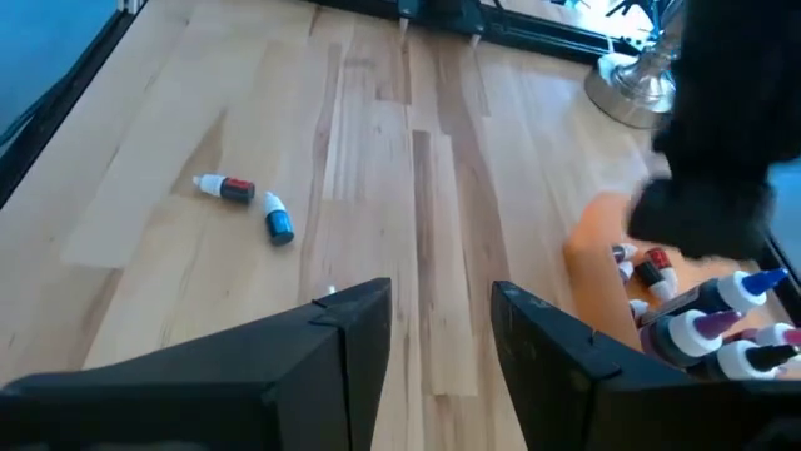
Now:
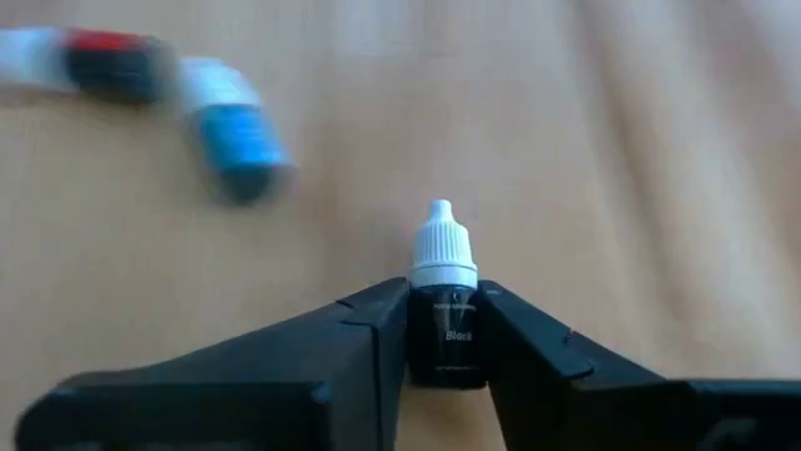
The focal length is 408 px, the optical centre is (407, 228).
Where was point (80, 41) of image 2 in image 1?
[227, 183]
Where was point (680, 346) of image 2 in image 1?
[422, 315]
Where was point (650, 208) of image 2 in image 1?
[424, 270]
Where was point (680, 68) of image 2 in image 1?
[452, 221]
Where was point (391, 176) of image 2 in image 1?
[330, 244]
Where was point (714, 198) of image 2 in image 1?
[450, 270]
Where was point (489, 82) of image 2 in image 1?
[374, 216]
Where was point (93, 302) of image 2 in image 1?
[218, 269]
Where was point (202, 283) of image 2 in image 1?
[256, 269]
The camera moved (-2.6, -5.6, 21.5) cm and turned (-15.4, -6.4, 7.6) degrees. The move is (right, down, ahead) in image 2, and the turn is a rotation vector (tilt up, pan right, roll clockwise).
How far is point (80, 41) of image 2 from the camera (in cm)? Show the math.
In image 1: (227, 183)
Lens distortion: small
Without the rotation = (227, 183) rotated by (15.4, 6.4, -7.6) degrees = (259, 93)
Shift in x = 259 - 80 = 179 px
Pixels from centre = 259 - 407 = -148 px
Depth = (focal length · move right - pixels from centre · move ahead) / shift = (408 · (-2.6) - (-148) · 21.5) / 179 = (-1060.8 - (-3182)) / 179 = 2121.2 / 179 = 11.9 cm
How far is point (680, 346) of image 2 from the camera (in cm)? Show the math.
In image 1: (422, 315)
Lens distortion: small
Without the rotation = (422, 315) rotated by (15.4, 6.4, -7.6) degrees = (471, 199)
Shift in x = 471 - 680 = -209 px
Pixels from centre = 471 - 407 = 64 px
Depth = (focal length · move right - pixels from centre · move ahead) / shift = (408 · (-2.6) - 64 · 21.5) / (-209) = (-1060.8 - 1376) / (-209) = -2436.8 / (-209) = 11.7 cm
